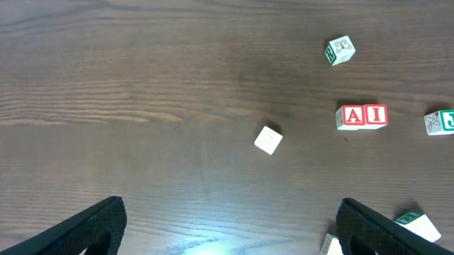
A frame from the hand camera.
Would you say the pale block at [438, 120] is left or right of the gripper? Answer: Should be right.
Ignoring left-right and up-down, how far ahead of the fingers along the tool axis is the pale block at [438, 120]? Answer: About 21.8 cm, forward only.
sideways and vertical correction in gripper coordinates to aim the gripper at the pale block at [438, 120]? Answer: Move the gripper 29.1 cm right and 5.7 cm down.
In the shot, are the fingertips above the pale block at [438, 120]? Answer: No.
